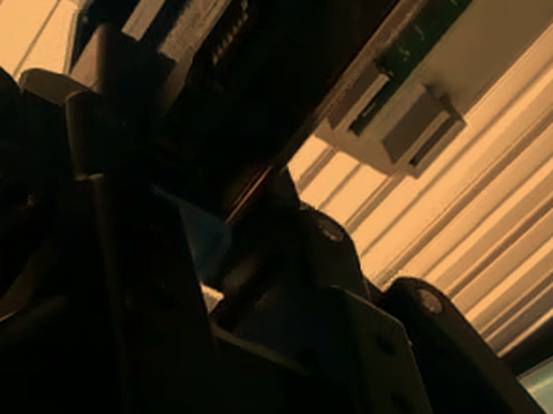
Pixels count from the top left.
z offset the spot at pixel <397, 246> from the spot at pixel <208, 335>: 34.7cm
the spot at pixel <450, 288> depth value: 45.1cm
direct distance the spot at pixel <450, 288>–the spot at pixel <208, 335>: 38.5cm
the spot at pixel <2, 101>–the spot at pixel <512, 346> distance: 43.6cm
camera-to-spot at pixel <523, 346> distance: 48.9cm
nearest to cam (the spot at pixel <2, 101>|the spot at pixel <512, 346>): the spot at pixel <2, 101>
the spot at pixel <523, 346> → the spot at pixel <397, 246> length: 11.8cm
